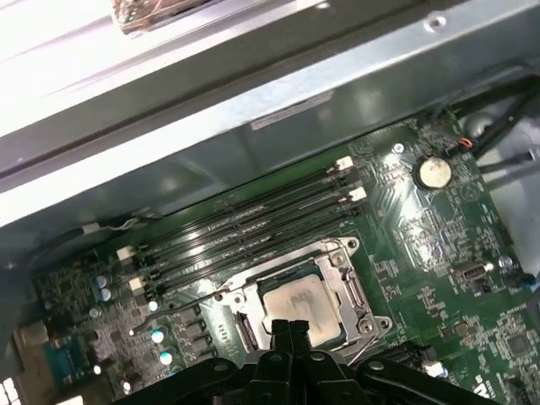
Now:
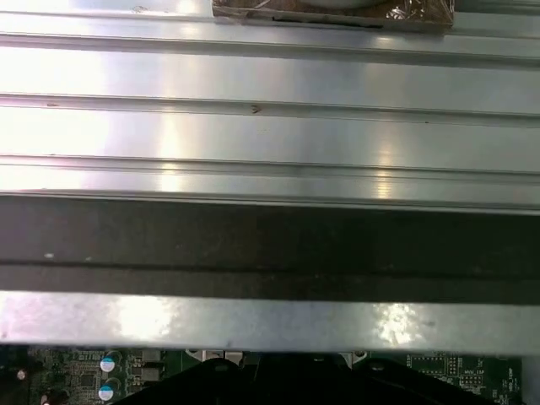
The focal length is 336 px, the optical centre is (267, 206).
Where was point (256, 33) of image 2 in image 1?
[164, 32]
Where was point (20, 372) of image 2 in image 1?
[96, 367]
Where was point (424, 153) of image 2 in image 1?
hidden
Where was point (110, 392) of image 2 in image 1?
[169, 357]
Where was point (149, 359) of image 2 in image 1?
[187, 318]
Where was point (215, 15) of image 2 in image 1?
[126, 34]
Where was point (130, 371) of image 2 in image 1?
[179, 336]
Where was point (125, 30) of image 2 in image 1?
[61, 80]
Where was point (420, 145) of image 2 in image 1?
hidden
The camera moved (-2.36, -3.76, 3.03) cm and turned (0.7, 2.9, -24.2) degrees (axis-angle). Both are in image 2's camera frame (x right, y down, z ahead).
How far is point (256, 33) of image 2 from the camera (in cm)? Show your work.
Match in image 1: (164, 32)
Lens distortion: small
Without the rotation = (164, 32) rotated by (-0.7, -2.9, 24.2) degrees = (227, 5)
Parallax in x = 227 - 256 = -29 px
Pixels from centre = 227 - 267 = -40 px
Depth = (focal length * move right - pixels from centre * move ahead) / parallax = (336 * (-2.36) - (-40) * 3.03) / (-29) = (-792.96 - (-121.2)) / (-29) = -671.76 / (-29) = 23.2 cm
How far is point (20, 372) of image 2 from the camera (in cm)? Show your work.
Match in image 1: (96, 367)
Lens distortion: small
Without the rotation = (96, 367) rotated by (-0.7, -2.9, 24.2) degrees = (19, 286)
Parallax in y = 286 - 372 = -86 px
Pixels from centre = 286 - 206 = 80 px
Depth = (focal length * move down - pixels from centre * move ahead) / parallax = (336 * (-3.76) - 80 * 3.03) / (-86) = (-1263.36 - 242.4) / (-86) = -1505.76 / (-86) = 17.5 cm
